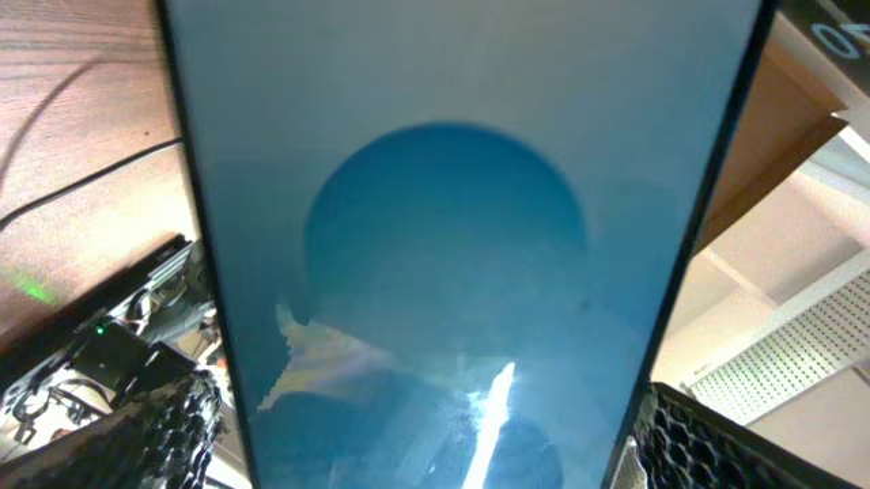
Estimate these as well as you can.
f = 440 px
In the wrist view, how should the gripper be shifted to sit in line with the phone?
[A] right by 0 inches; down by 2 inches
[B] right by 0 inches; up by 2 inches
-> B
